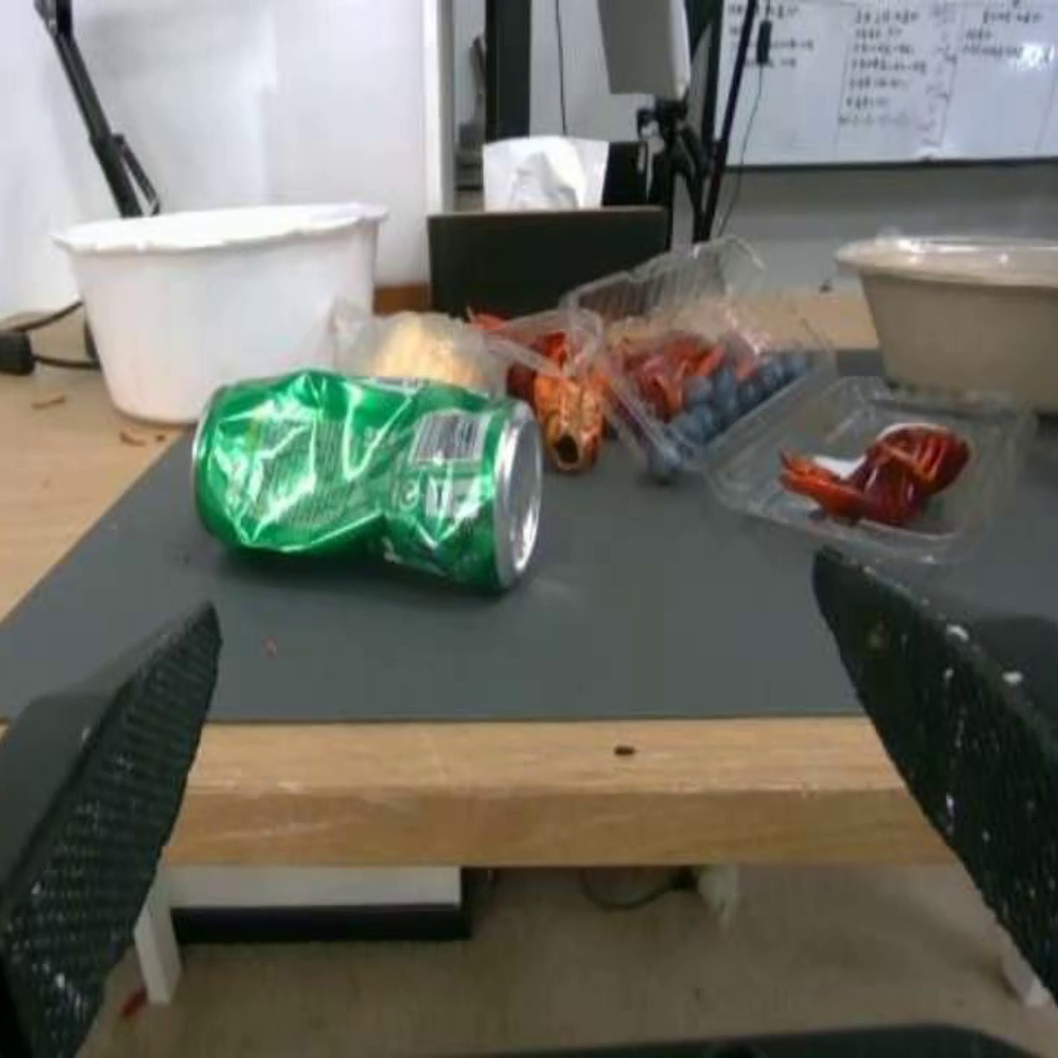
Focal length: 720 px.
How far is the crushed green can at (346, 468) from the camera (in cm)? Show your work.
Real span: about 14.5 cm
Opposite edges: (195, 444), (541, 500)
Span in the image = sqrt((541 - 195)^2 + (500 - 444)^2) = 351 px
Distance = focal length * real span / span in the image = 720 * 14.5 / 351 = 29.7 cm
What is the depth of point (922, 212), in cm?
256.4
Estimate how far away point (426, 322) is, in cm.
40.8
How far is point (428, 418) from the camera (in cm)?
28.5
